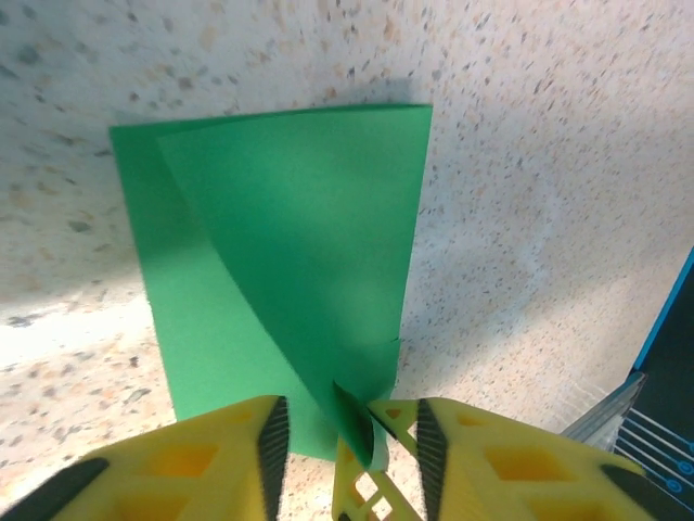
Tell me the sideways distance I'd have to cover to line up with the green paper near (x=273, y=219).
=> Left 24 mm.
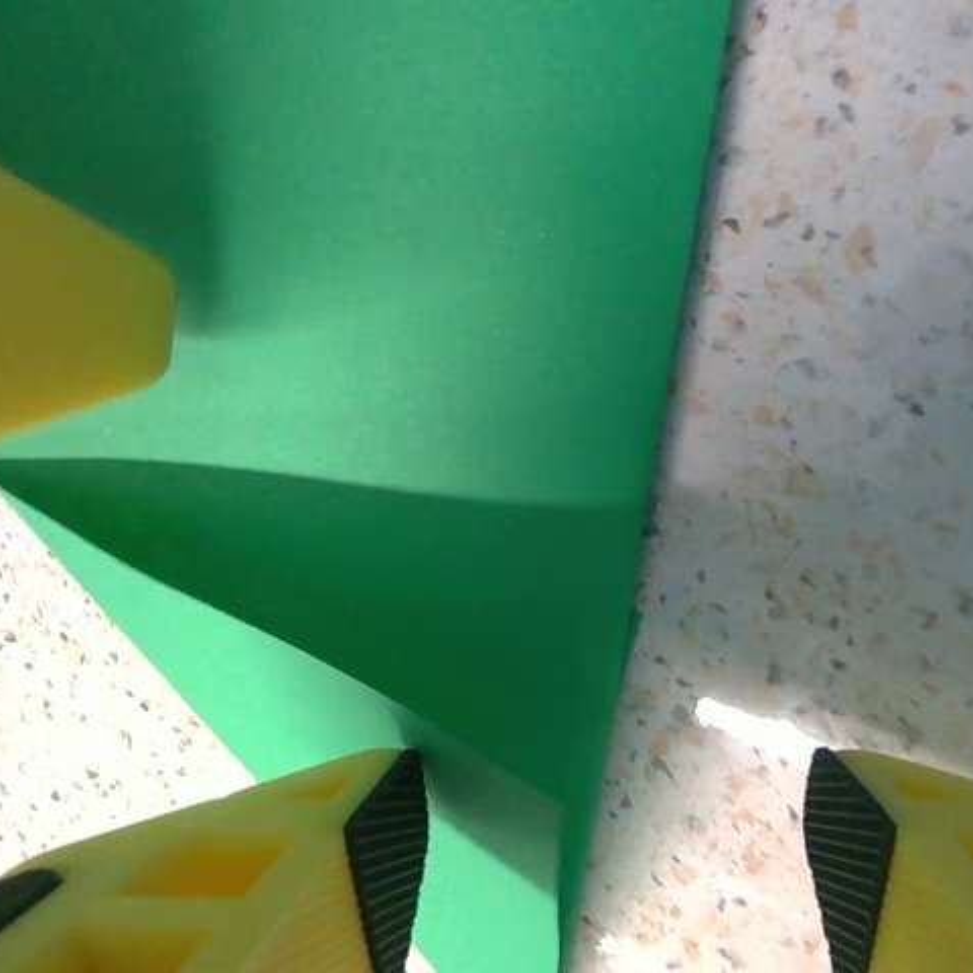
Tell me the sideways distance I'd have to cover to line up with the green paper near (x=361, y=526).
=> Left 37 mm.
